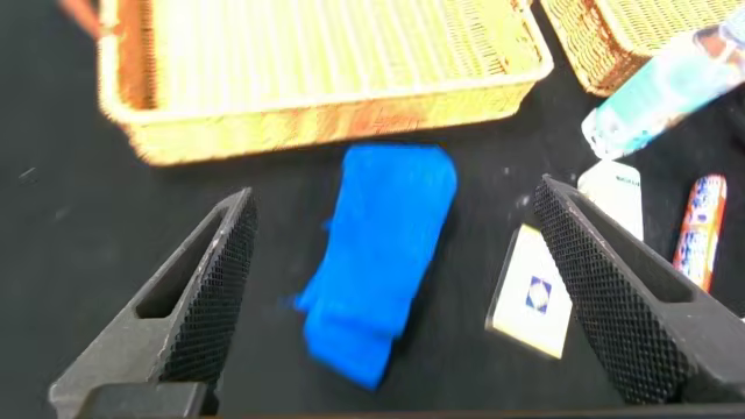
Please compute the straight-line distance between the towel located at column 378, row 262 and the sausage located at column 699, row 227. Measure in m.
distance from the towel located at column 378, row 262 to the sausage located at column 699, row 227 is roughly 0.321 metres
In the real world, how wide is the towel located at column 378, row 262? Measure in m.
The width of the towel located at column 378, row 262 is 0.078 metres.
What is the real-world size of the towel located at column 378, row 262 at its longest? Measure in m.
The true length of the towel located at column 378, row 262, not its pixel size, is 0.184 metres.
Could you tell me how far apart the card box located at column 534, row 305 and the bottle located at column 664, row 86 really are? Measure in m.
The bottle located at column 664, row 86 lies at a distance from the card box located at column 534, row 305 of about 0.224 metres.
